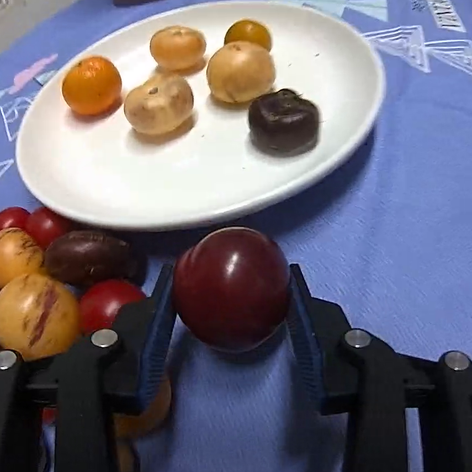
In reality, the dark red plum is 0.038 meters wide.
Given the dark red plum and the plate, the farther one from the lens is the plate.
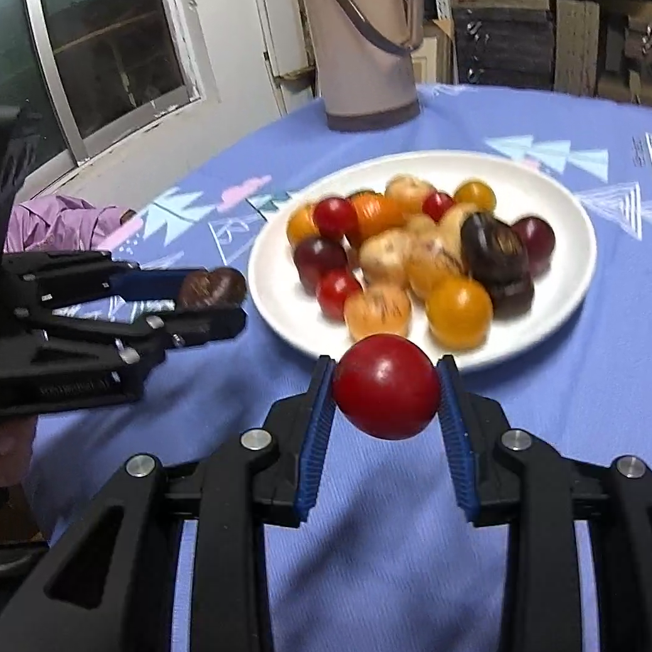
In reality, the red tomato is 0.032 meters wide.
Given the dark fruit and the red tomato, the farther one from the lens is the dark fruit.
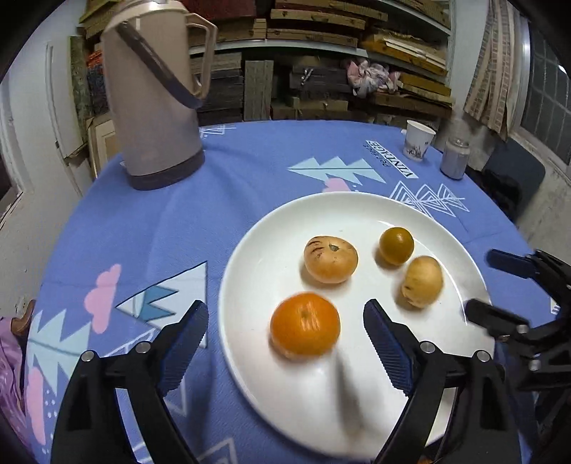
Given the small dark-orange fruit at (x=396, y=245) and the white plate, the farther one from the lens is the small dark-orange fruit.
